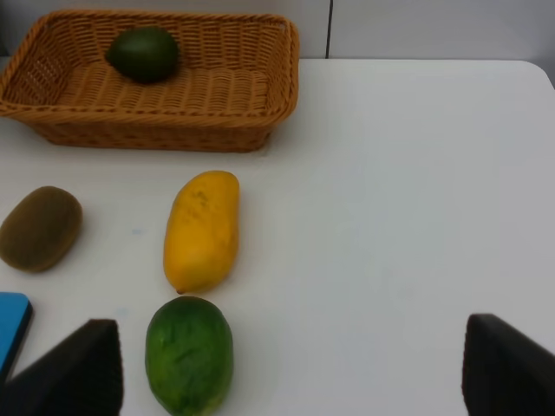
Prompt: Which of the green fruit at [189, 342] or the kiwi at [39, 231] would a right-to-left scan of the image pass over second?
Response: the kiwi

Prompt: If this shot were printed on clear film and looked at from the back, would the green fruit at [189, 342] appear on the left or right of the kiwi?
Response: left

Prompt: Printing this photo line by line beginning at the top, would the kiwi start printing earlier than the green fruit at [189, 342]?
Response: yes

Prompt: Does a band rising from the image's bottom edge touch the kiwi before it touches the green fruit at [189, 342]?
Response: no

